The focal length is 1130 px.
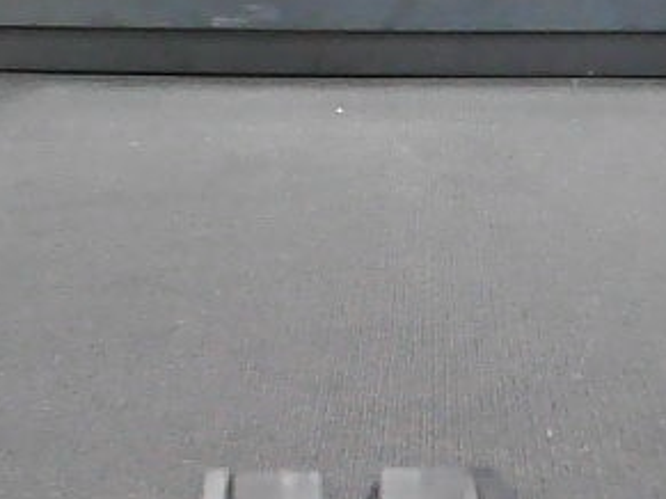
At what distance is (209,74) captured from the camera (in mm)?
1021

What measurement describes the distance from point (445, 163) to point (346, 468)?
0.382 meters

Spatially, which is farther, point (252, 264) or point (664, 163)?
point (664, 163)

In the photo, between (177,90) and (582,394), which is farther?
(177,90)

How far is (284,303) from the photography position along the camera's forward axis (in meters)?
0.566

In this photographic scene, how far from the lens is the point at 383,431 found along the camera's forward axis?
0.445 m

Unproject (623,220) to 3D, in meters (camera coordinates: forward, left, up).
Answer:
(0.657, -0.169, 0.017)

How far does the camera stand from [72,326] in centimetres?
54.7

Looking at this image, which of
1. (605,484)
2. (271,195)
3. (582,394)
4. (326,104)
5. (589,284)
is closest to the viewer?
(605,484)

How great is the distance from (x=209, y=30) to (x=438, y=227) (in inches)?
16.40

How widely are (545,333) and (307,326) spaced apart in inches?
4.40

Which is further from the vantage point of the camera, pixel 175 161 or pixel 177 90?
pixel 177 90

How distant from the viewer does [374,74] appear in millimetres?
1003

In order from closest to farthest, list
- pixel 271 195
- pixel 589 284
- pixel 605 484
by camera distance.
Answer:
pixel 605 484 → pixel 589 284 → pixel 271 195

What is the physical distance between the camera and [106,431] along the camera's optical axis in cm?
45.1

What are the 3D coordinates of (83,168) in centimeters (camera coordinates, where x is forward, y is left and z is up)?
(78.0, 17.1, 5.6)

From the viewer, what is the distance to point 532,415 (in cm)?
45.2

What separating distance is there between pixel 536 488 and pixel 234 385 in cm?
14.3

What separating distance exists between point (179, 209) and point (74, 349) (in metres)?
0.191

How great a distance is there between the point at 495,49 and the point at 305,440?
626 mm

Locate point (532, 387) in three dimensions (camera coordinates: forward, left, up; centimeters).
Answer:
(47.5, -8.4, -5.8)

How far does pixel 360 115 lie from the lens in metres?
0.883

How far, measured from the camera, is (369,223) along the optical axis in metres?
0.669
